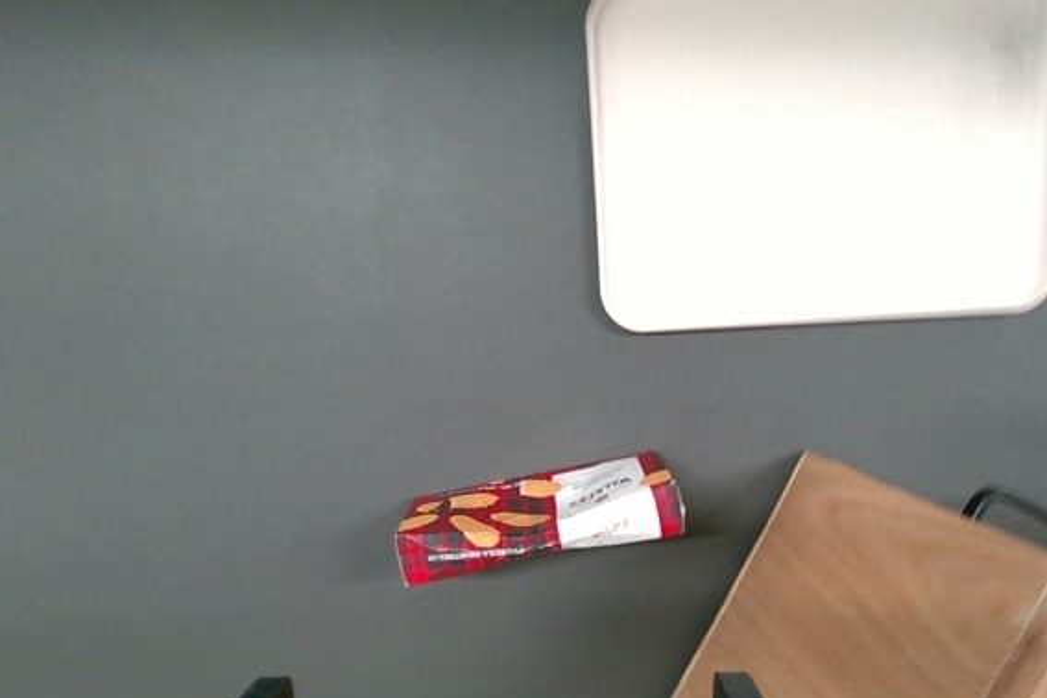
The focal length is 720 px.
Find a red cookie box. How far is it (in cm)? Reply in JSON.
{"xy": [538, 517], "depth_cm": 54.4}
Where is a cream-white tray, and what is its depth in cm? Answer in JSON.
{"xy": [826, 159], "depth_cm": 57.1}
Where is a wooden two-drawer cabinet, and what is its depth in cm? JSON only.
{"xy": [861, 684], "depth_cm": 40.2}
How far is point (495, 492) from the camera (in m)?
0.599
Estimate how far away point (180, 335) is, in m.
0.591
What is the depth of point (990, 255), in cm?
58.7
